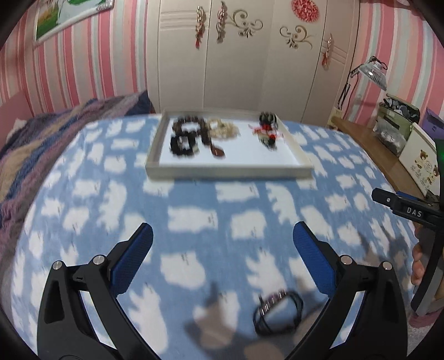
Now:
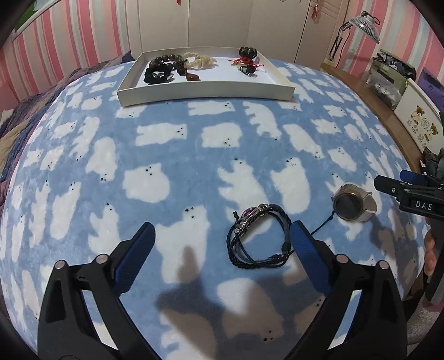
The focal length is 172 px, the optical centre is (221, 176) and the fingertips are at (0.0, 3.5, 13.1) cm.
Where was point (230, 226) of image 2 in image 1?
[255, 306]
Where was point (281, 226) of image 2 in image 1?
[295, 305]
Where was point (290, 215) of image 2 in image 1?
[303, 295]
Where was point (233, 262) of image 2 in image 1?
[258, 333]
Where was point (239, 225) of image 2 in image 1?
[264, 307]
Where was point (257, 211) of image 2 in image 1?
[278, 297]
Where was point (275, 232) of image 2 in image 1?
[290, 309]
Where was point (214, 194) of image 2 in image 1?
[244, 282]
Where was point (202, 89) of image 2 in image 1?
[229, 173]
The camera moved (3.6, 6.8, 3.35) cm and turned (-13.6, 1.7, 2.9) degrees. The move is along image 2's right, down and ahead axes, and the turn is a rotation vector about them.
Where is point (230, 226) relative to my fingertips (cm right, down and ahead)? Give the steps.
Match in image 1: (255, 306)
Lens distortion: too large to triangulate
Depth by eye ≈ 16.6 cm
Right of the camera = (x - centre x) * depth / focal length = (230 - 221) * 16.6 / 172 = 0.9 cm
Down from the camera = (y - centre y) * depth / focal length = (226 - 176) * 16.6 / 172 = 4.8 cm
From the fingertips = (right, down, depth) - fingertips = (0.9, 4.8, 16.6) - (0.0, 3.5, 13.1) = (0.9, 1.3, 3.5) cm
Between the fingers? no
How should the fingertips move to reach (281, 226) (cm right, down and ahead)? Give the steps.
Match in image 1: (295, 305)
Lens distortion: too large to triangulate
Depth by eye ≈ 16.9 cm
Right of the camera ≈ 6.3 cm
Down from the camera ≈ 5.3 cm
From the fingertips = (right, down, depth) - fingertips = (6.3, 5.3, 16.9) - (0.0, 3.5, 13.1) = (6.3, 1.8, 3.8) cm
Between the fingers? no
